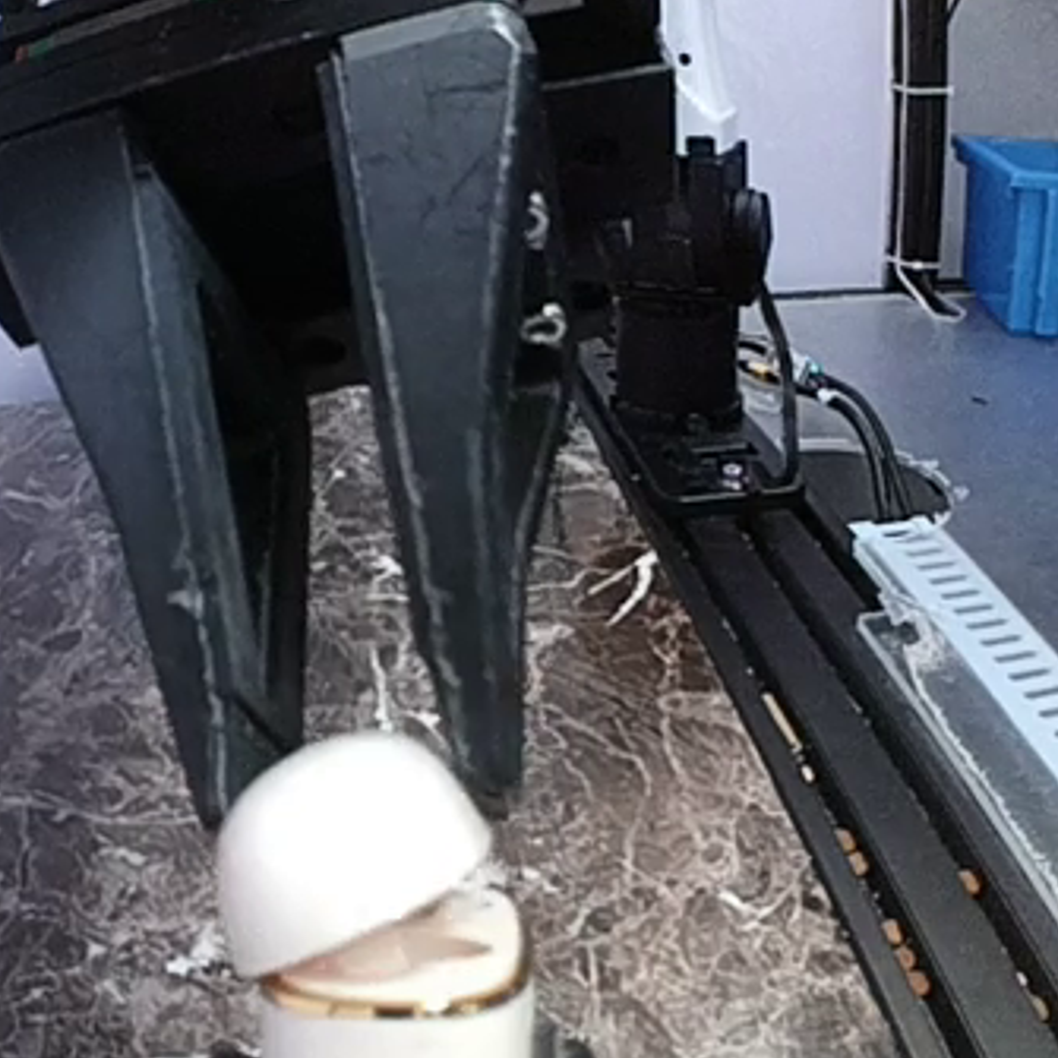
Is the lid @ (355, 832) most distant from the left or right edge of the photo?
a: left
b: right
b: right
If a marble started at the lid and rolled straight toward the right edge of the photo, would it cross the photo's centre line?
a: yes
b: no
a: yes
